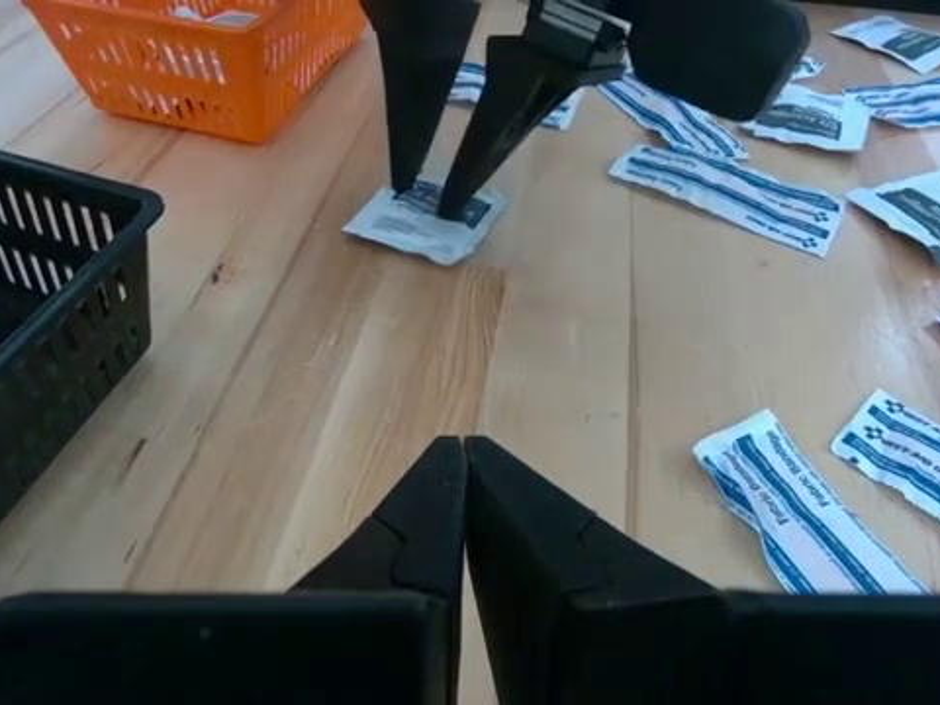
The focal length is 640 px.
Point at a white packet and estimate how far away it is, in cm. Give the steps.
Position in the image: (792, 214)
Endpoints: (629, 153), (834, 230)
Size in the image = sqrt((834 - 629)^2 + (230 - 153)^2) = 219 px
Real size ≈ 8.9 cm
Distance = focal length * real size / size in the image = 640 * 8.9 / 219 = 26.0 cm
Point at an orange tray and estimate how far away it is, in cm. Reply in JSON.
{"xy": [210, 77], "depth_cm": 26.0}
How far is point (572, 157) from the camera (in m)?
0.287
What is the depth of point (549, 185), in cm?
27.3
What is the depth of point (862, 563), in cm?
16.5
